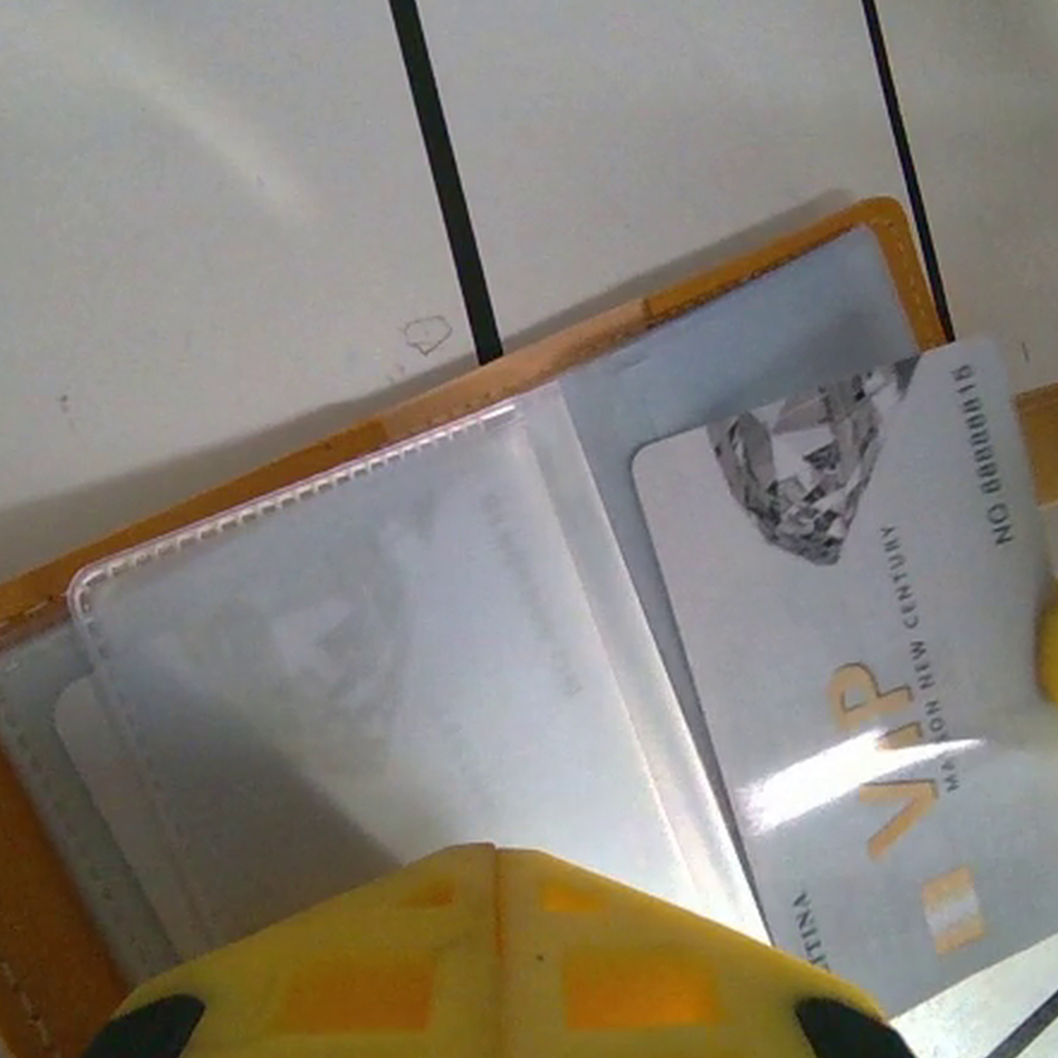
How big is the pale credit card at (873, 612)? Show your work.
Real size ≈ 8.4 cm
Endpoints: (810, 394), (977, 968)
Apparent size = √((977 - 810)² + (968 - 394)²) = 598 px
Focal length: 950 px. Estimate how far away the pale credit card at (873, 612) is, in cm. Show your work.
Distance from the camera = focal length × real size / apparent size = 950 × 8.4 / 598 = 13.3 cm
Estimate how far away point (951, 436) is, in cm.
12.4
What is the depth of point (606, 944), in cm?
7.2
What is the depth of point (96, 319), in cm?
9.3
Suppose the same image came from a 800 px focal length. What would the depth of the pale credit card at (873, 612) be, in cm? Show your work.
Distance from the camera = focal length × real size / apparent size = 800 × 8.4 / 598 = 11.2 cm
